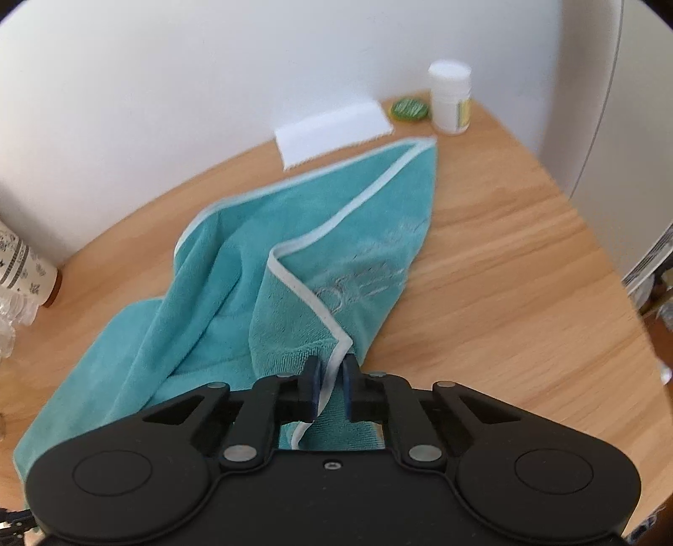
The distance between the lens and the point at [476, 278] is 20.8 cm.
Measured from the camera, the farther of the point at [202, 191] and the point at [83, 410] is the point at [202, 191].
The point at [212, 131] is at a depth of 30.7 cm.
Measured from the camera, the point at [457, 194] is 24.2 cm away.
